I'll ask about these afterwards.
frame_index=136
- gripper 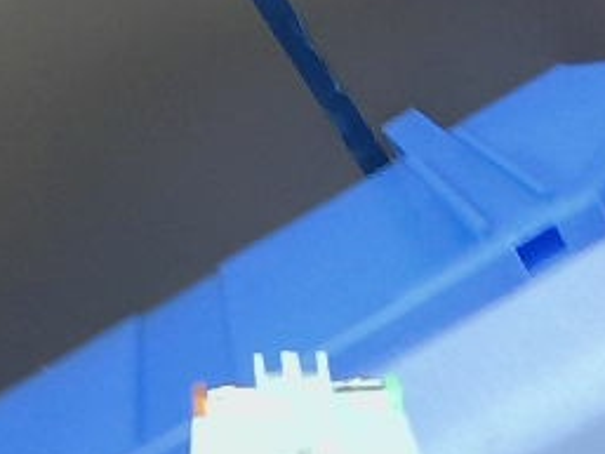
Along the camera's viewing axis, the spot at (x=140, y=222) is 37.5 centimetres out.
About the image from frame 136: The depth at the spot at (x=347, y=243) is 33.1 centimetres.
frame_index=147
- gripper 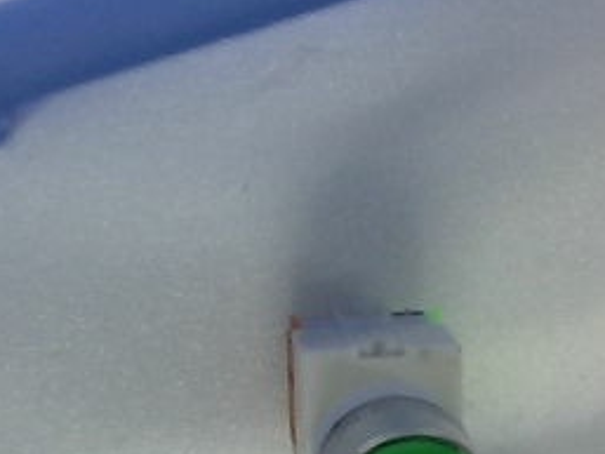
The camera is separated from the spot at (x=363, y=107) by 25.6 centimetres.
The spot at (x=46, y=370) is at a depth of 26.3 centimetres.
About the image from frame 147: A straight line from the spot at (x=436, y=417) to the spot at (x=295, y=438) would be 3.8 centimetres long.
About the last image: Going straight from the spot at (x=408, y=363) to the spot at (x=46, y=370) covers 8.9 centimetres.
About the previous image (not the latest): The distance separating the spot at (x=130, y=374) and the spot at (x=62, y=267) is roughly 6.1 centimetres.
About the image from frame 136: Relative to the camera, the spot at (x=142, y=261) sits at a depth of 38.0 centimetres.
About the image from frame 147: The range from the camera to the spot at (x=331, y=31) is 25.2 centimetres.
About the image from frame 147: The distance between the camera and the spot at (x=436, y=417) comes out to 23.2 centimetres.
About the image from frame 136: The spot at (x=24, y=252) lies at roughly 37.3 centimetres from the camera.
